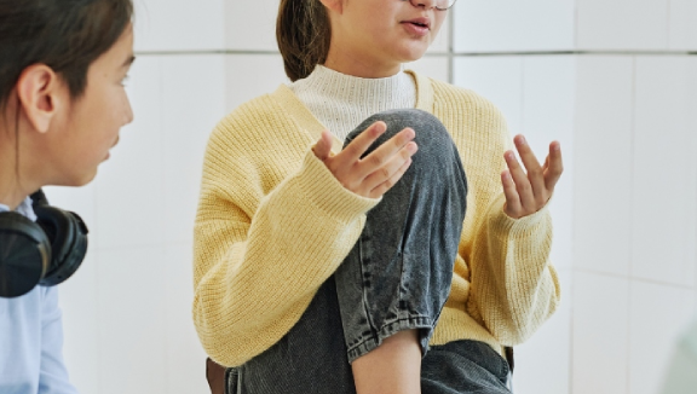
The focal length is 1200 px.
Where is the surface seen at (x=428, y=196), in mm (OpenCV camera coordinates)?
(106, -1, 1590)

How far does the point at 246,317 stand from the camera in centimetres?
160

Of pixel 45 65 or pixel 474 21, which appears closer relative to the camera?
pixel 45 65

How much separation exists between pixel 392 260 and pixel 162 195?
1964 mm

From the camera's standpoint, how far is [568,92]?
2964 millimetres

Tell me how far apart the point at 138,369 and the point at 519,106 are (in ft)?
4.47

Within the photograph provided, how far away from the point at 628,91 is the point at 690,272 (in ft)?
1.45

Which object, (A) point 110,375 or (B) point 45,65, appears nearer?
(B) point 45,65

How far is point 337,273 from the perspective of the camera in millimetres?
1596

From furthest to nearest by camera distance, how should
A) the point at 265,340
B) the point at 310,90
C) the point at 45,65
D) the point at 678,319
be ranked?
the point at 678,319 > the point at 310,90 > the point at 265,340 > the point at 45,65

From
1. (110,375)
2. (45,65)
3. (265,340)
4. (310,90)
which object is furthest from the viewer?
(110,375)

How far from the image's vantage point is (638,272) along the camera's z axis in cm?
286

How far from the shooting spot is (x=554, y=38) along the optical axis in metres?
2.93

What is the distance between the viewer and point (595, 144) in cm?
293

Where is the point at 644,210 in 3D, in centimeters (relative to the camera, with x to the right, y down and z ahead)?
(69, 3, 284)

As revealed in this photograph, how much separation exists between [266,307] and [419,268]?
0.21 meters

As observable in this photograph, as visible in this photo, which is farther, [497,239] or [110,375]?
[110,375]

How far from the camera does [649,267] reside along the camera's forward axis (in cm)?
284

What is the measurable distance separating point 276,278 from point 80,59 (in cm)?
42

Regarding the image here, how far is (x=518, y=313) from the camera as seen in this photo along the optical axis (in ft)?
5.83

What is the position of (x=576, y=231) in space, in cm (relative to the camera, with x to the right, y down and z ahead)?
(56, 8, 299)

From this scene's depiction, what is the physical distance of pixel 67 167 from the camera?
1333 millimetres

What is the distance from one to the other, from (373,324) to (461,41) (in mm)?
1345
